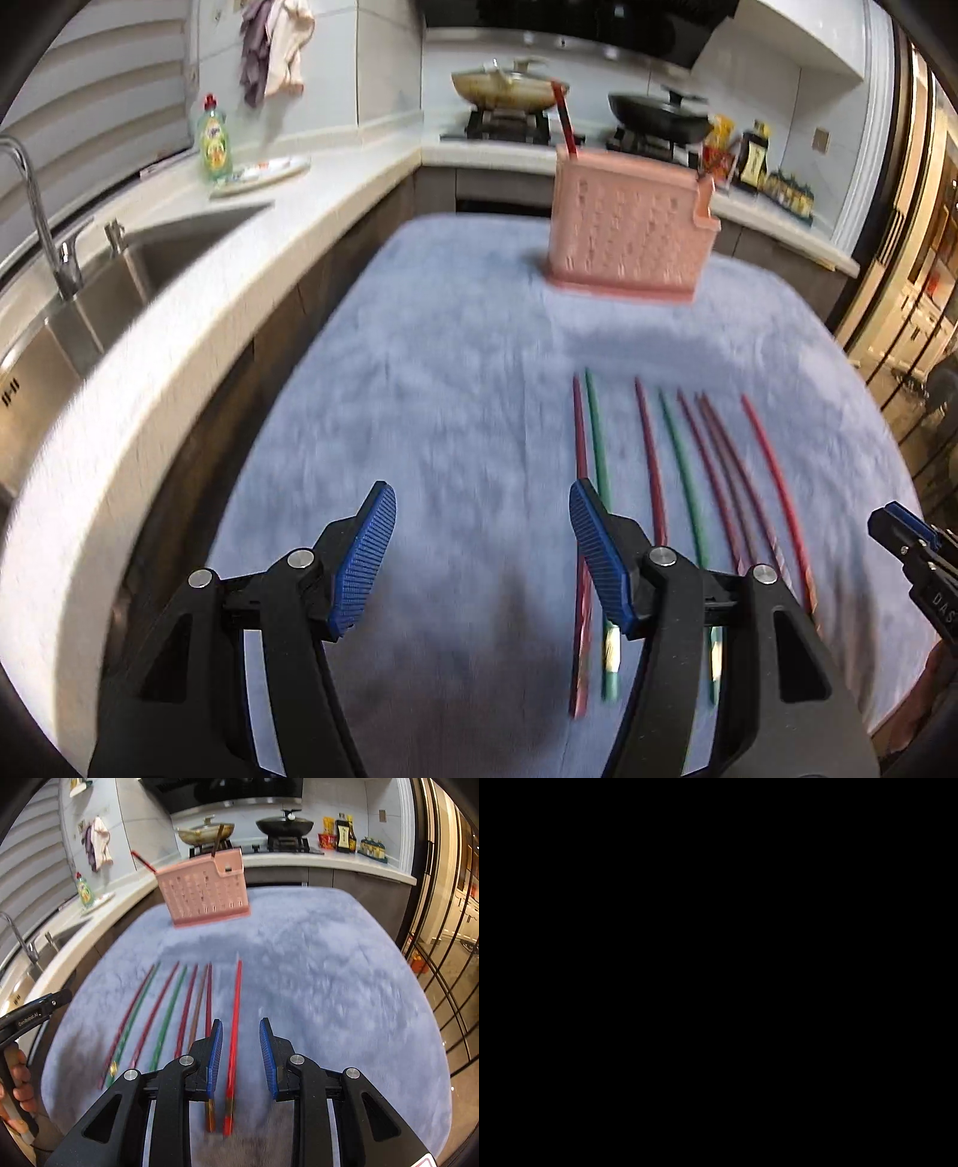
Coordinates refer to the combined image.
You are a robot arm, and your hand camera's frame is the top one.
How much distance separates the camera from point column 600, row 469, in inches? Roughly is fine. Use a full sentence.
The distance from the camera to point column 600, row 469 is 9 in.
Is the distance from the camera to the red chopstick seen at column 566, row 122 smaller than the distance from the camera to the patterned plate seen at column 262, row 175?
yes
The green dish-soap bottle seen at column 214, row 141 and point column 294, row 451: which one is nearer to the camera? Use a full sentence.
In the depth comparison of the green dish-soap bottle seen at column 214, row 141 and point column 294, row 451, the closer one is point column 294, row 451.
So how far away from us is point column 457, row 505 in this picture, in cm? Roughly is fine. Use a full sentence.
The distance from the camera to point column 457, row 505 is 21 cm.
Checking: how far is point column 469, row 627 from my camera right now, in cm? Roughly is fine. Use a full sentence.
The depth of point column 469, row 627 is 16 cm.
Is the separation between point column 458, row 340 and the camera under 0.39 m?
yes
